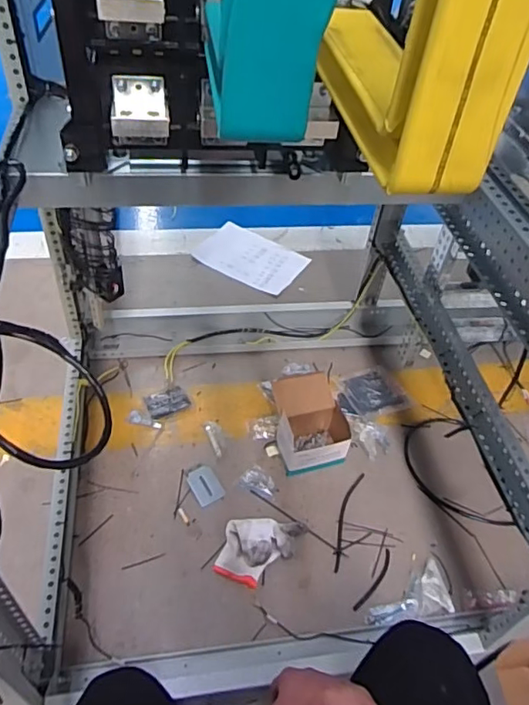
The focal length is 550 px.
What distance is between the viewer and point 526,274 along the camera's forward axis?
0.700 metres

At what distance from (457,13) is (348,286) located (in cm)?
132.9

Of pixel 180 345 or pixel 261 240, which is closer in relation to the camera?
pixel 180 345

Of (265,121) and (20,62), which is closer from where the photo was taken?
(265,121)

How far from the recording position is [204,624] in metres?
0.930

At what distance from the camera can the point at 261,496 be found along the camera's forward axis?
3.560 feet

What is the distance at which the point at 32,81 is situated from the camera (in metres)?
0.821

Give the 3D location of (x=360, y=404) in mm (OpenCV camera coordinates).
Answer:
(219, 118, 1248)

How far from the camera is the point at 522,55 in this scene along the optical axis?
11.43 inches

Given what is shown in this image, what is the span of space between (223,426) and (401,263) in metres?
0.526

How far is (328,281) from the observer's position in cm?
158.2

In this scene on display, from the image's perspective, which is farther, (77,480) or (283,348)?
(283,348)

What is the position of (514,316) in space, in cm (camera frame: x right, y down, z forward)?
(36.7, -5.3, 80.4)

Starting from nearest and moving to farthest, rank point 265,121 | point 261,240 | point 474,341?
point 265,121
point 474,341
point 261,240

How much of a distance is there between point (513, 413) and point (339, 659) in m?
0.756

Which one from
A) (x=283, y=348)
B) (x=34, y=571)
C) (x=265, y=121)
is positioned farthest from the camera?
(x=283, y=348)

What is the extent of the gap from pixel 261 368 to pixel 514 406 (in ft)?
2.017

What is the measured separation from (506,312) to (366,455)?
0.473 metres

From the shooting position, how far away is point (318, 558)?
1.011 metres

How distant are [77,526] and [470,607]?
73.0 cm

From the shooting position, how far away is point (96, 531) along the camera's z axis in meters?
1.005

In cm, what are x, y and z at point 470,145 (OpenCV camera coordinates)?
(12.3, -12.3, 32.6)

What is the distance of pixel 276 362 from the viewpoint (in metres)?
1.335
